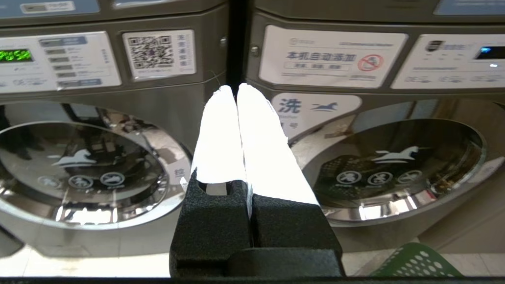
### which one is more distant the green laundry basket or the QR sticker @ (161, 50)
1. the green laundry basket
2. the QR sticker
1

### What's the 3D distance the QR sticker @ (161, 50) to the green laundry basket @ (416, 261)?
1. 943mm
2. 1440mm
1

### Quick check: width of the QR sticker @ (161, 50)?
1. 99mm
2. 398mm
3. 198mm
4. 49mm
1

